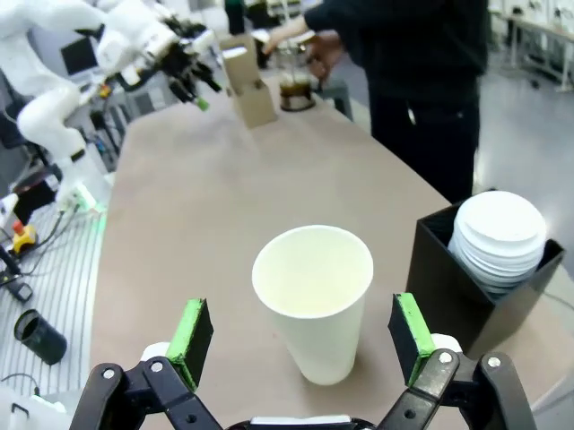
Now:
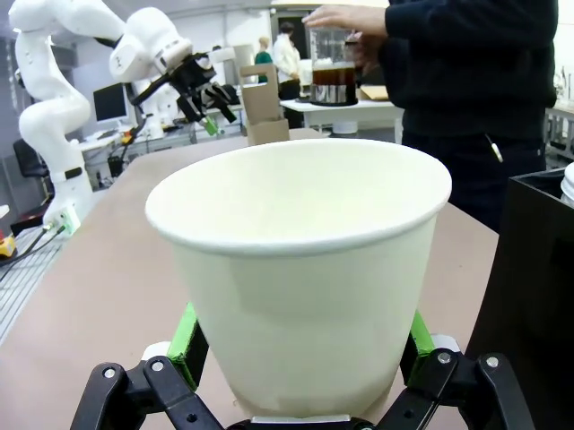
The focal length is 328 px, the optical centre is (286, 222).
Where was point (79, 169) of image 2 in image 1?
[82, 151]
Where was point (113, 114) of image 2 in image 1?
[85, 67]
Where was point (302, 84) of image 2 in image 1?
[270, 4]
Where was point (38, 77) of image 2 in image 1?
[25, 78]
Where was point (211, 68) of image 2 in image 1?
[195, 53]
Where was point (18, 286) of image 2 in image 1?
[53, 270]
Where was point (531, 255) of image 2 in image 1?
[428, 263]
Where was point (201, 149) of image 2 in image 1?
[189, 110]
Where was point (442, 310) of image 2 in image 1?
[394, 267]
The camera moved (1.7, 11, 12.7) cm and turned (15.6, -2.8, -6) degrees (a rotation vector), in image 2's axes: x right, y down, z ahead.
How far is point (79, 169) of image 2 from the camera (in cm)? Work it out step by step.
Same point in image 1: (82, 151)
Lens distortion: too large to triangulate
Estimated depth ≈ 78.6 cm
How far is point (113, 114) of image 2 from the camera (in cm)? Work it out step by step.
Same point in image 1: (85, 67)
Lens distortion: too large to triangulate
Estimated depth ≈ 278.2 cm
